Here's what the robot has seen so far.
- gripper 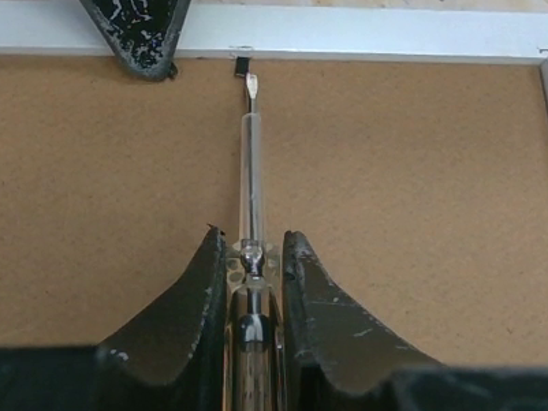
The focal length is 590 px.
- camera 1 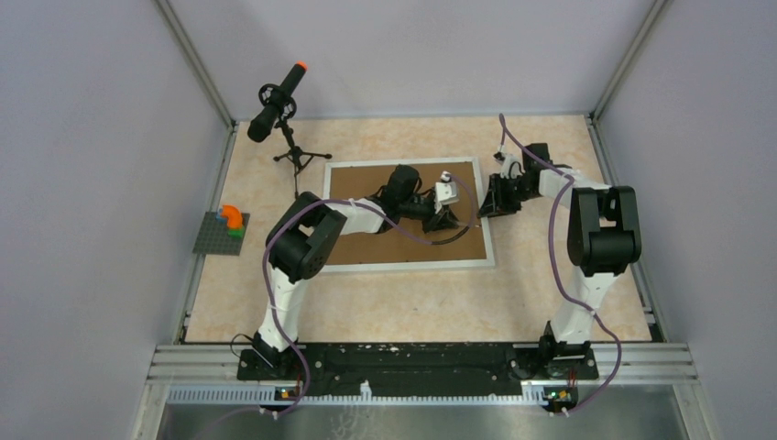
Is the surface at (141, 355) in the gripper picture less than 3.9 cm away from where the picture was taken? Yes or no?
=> No
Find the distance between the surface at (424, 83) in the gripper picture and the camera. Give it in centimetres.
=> 19.4
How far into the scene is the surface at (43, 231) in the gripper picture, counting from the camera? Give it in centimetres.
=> 17.7
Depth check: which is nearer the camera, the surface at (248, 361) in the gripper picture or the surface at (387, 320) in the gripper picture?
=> surface at (248, 361) in the gripper picture
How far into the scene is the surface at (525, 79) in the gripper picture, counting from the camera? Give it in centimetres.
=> 19.8
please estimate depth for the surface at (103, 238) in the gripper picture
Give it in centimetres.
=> 17.2
